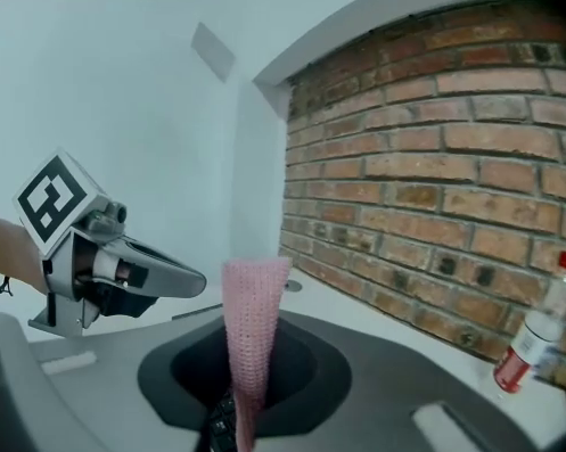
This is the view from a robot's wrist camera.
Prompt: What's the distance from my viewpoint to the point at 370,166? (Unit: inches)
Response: 15.2

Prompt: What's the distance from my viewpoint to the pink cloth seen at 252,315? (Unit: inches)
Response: 2.8

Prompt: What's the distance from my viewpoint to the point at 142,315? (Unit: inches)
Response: 10.0

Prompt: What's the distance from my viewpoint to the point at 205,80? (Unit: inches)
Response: 20.2

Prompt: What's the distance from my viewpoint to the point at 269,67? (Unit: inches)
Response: 17.1

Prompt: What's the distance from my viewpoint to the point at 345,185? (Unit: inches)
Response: 17.4

